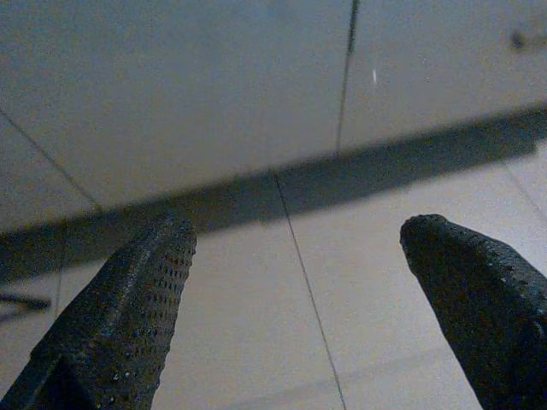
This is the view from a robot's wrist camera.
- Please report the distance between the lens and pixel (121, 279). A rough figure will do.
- 0.07 metres
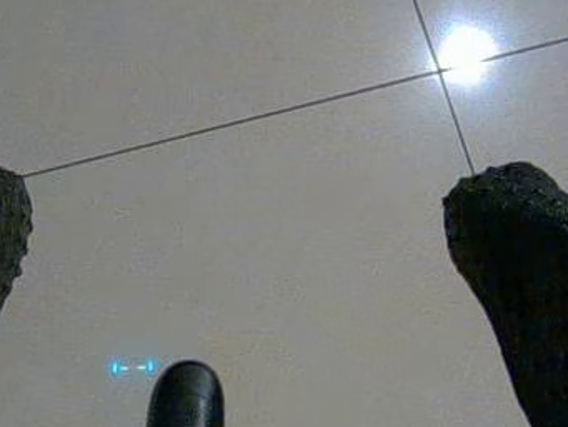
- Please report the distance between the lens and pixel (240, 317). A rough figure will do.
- 0.67 metres
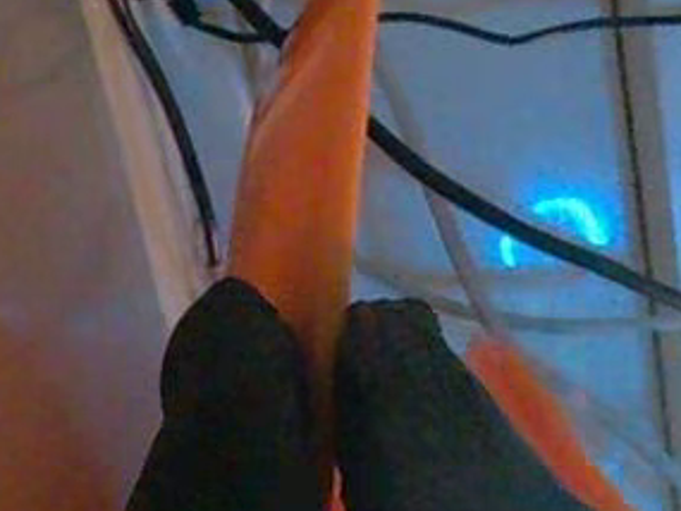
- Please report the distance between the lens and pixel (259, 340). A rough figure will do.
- 0.08 metres
